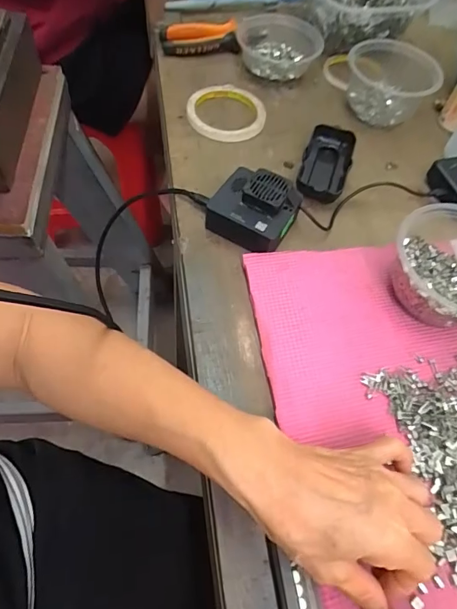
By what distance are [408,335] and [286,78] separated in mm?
377

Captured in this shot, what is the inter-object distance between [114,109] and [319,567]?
86.3cm

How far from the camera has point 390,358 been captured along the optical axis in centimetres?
37.7

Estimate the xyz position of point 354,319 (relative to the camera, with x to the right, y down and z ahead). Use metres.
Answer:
(0.116, 0.014, 0.398)

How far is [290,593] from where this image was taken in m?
0.272

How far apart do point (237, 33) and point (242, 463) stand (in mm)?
561

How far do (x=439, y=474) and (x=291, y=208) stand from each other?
0.260 metres

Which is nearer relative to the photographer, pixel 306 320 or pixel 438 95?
pixel 306 320

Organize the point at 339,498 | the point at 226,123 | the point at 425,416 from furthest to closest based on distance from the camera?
the point at 226,123, the point at 425,416, the point at 339,498

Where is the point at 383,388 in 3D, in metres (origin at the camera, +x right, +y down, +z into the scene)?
(0.129, 0.069, 0.361)

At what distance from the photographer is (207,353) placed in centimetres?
37.8

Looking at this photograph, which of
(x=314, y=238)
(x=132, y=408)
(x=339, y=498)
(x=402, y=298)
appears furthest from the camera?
(x=314, y=238)

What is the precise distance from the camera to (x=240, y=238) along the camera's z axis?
0.427 m

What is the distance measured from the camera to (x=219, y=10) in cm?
64.2

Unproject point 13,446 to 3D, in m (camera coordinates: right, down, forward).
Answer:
(-0.245, 0.161, 0.491)

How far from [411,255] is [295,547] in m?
0.270

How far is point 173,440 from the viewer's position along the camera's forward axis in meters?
0.272

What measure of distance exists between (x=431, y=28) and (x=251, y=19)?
1.075 feet

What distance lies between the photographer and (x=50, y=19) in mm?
728

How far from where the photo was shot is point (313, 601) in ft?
0.886

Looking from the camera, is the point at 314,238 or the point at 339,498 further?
the point at 314,238

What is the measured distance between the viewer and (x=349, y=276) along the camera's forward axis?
16.56 inches
